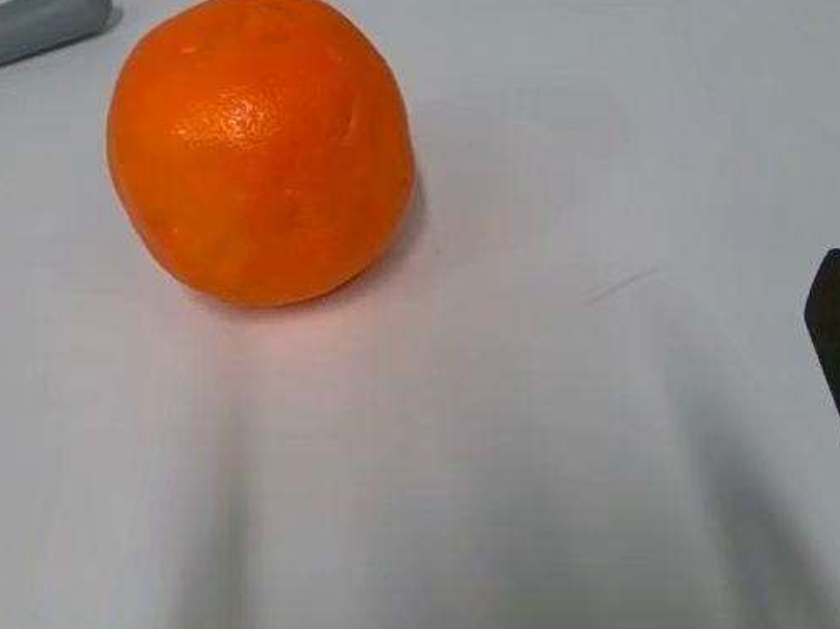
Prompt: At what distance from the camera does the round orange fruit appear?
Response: 23.2 centimetres

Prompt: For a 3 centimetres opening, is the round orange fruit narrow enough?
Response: No

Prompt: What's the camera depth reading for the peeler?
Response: 39.8 centimetres

